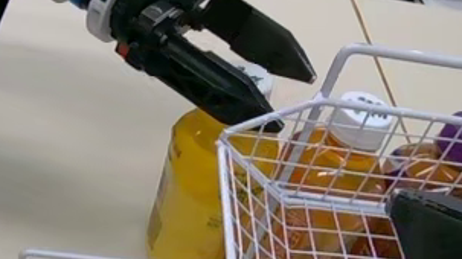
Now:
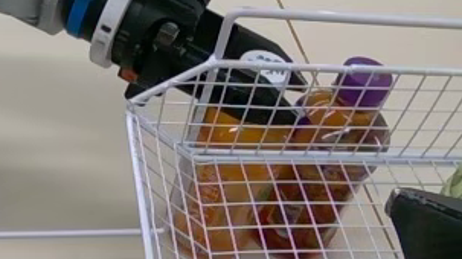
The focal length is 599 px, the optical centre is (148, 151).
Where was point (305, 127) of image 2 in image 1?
[406, 179]
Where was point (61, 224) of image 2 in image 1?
[128, 253]
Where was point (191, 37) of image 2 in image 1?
moved
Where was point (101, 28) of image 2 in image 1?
moved
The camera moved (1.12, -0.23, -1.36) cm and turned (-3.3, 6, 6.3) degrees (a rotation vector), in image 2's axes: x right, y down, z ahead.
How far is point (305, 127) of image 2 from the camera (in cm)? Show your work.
Match in image 1: (406, 179)
Lens distortion: small
With the camera's turn undone = (406, 179) rotated by (3.3, -6, -6.3) degrees = (334, 120)
Disparity in x = 334 - 305 = 29 px
Pixels from centre = 334 - 148 = 186 px
Depth = (focal length * move right - pixels from centre * move ahead) / disparity = (599 * 1.12 - 186 * (-1.36)) / 29 = (670.88 - (-252.96)) / 29 = 923.84 / 29 = 31.9 cm
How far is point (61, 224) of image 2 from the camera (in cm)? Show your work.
Match in image 1: (128, 253)
Lens distortion: small
With the camera's turn undone = (128, 253) rotated by (3.3, -6, -6.3) degrees = (75, 224)
Disparity in x = 75 - 61 = 14 px
Pixels from centre = 75 - 148 = -73 px
Depth = (focal length * move right - pixels from centre * move ahead) / disparity = (599 * 1.12 - (-73) * (-1.36)) / 14 = (670.88 - 99.28) / 14 = 571.6 / 14 = 40.8 cm
